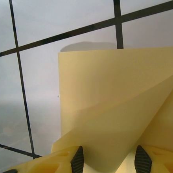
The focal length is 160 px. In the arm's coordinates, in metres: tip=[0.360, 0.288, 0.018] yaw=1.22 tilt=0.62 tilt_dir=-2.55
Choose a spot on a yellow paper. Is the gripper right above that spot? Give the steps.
Yellow paper: pixel (131, 109)
Spot straight below the gripper: (114, 150)
Gap right in the picture ≈ 0.012 m
Gap up in the picture ≈ 0.027 m
Picture right, in the arm's axes = (cos(yaw), sin(yaw)) = (cos(1.22), sin(1.22)) = (0.344, 0.939)
Picture up, in the arm's axes = (-sin(yaw), cos(yaw)) = (-0.939, 0.344)
Move = gap right × picture right + gap up × picture up = 0.012 × (0.344, 0.939) + 0.027 × (-0.939, 0.344) = (-0.021, 0.021) m
Goal = tip + move = (0.360, 0.288) + (-0.021, 0.021) = (0.339, 0.309) m
Length of the move = √((-0.021)² + 0.021²) = 0.030 m
Lined up (within 0.02 m)? 0.030 ≥ 0.02, so no
